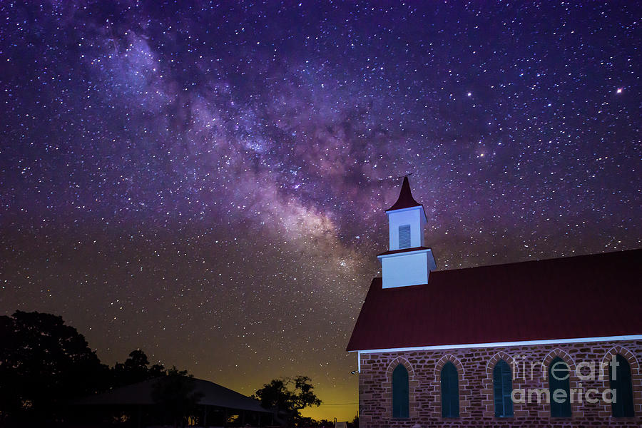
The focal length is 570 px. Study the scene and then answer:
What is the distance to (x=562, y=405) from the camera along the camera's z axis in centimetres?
2411

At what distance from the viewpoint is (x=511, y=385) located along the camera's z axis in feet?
82.4

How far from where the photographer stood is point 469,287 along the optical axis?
30281 millimetres

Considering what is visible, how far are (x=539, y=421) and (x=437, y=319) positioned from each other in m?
6.48

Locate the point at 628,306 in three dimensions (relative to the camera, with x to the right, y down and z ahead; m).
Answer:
(13.49, 4.05, 25.03)

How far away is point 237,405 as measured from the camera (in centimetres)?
3650

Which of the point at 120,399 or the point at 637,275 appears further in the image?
the point at 120,399

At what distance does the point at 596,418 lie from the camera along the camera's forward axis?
23.4m

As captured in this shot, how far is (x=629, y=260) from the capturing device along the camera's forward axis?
27.9m

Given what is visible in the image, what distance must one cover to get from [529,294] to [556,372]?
4540mm

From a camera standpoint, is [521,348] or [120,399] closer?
[521,348]

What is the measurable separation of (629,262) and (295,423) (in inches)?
1343

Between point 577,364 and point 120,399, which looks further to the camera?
point 120,399

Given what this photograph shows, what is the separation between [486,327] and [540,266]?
18.4 ft

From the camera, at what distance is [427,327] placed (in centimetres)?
2803

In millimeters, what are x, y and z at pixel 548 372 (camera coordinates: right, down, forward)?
(9835, 6840, 24719)

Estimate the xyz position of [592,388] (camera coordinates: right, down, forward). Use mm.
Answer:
(11326, 7278, 23828)

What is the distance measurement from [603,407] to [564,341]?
2941mm

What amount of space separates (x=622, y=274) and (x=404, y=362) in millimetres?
11162

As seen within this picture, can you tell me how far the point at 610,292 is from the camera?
26359 millimetres

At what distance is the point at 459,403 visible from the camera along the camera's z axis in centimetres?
2564
